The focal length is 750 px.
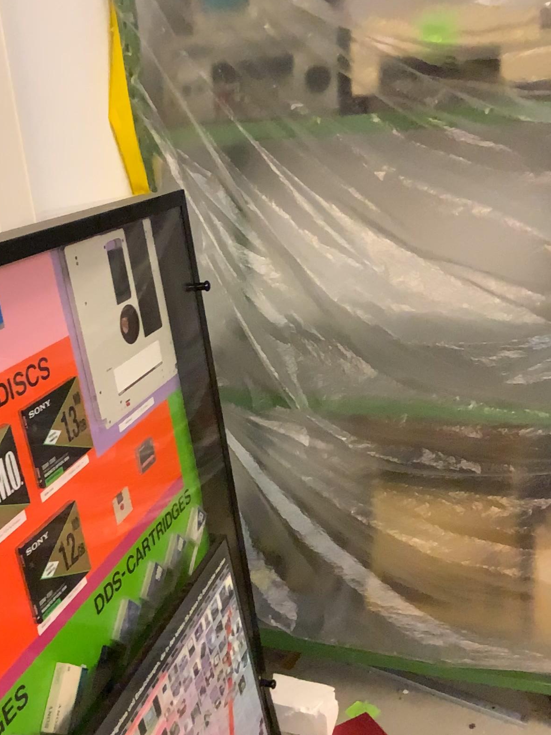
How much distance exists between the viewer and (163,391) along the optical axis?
5.31 ft

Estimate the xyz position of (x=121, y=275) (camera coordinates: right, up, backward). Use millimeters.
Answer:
(-300, 179, -1441)

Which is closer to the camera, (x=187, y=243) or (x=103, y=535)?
(x=103, y=535)

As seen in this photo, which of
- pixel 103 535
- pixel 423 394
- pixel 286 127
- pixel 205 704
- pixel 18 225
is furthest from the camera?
pixel 423 394

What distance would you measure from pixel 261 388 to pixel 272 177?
1.75ft

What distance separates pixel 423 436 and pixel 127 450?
0.70 metres

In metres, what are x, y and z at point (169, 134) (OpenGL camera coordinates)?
(-0.25, 0.54, -1.73)

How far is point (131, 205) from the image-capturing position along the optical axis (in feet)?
4.50

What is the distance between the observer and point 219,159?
1706 millimetres

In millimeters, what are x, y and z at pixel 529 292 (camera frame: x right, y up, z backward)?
(533, 157, -1583)

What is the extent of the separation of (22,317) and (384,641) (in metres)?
1.38

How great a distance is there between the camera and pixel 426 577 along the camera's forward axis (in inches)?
72.8

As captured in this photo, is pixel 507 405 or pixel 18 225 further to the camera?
pixel 507 405

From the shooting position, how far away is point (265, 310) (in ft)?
5.99

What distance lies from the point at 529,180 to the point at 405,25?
0.41m

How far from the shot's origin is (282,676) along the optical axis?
6.96ft

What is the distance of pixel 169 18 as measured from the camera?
1639 mm

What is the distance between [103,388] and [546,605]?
1129mm

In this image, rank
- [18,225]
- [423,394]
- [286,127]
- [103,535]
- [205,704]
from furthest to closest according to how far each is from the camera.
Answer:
[423,394] > [286,127] > [205,704] > [103,535] > [18,225]

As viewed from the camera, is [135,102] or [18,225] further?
[135,102]

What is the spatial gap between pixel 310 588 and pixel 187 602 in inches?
27.7

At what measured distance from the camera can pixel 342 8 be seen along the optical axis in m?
1.54

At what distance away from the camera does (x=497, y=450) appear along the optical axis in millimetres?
1719
